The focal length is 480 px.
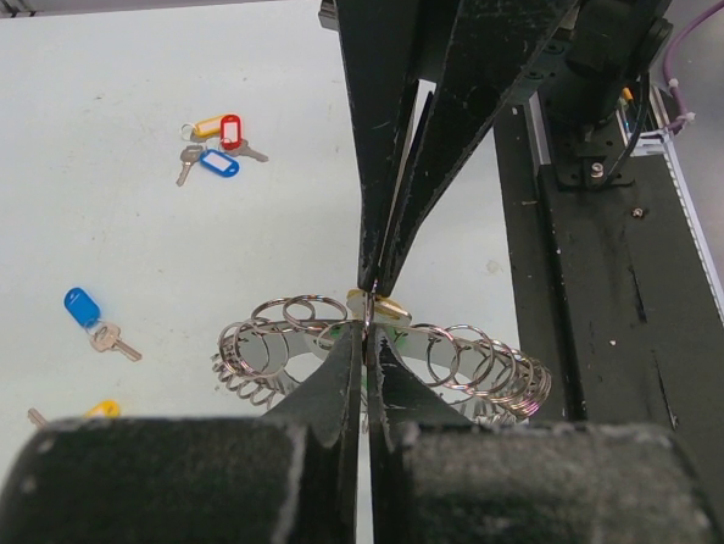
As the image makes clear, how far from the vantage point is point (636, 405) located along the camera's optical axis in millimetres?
351

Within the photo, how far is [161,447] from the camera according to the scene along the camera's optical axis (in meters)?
0.03

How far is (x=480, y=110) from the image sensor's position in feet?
0.38

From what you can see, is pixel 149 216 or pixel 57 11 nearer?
pixel 149 216

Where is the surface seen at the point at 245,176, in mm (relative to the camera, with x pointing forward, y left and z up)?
(500, 121, 100)

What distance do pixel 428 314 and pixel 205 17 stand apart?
518mm

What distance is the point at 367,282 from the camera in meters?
0.17

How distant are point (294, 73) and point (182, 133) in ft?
0.49

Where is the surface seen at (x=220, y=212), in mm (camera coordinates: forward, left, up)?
(480, 142, 59)

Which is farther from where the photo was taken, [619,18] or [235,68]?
[235,68]

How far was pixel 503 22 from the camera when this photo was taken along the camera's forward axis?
9.8 centimetres

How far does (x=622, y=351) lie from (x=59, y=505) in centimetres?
41.2

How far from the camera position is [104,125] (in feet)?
1.83

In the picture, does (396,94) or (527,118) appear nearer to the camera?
(396,94)

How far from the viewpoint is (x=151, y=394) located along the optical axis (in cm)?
39.6

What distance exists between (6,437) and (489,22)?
47.0 cm

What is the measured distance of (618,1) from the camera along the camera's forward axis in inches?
14.00

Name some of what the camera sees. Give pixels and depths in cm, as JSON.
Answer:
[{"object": "blue-tagged key", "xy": [85, 309], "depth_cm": 43.2}]
